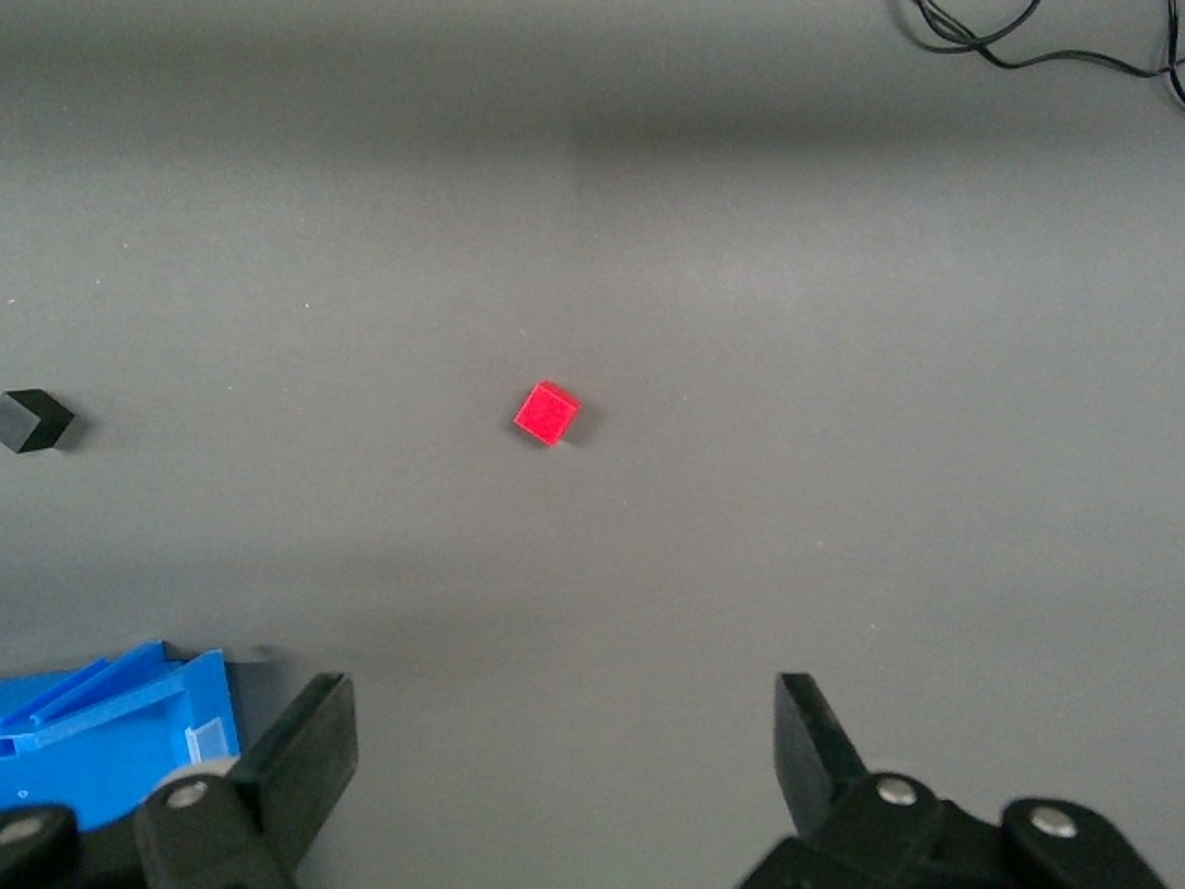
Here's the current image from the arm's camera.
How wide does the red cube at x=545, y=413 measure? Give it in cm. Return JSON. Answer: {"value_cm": 4.2}
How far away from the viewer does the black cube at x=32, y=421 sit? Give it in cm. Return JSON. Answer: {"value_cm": 54.7}
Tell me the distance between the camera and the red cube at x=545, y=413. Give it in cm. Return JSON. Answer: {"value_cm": 55.8}
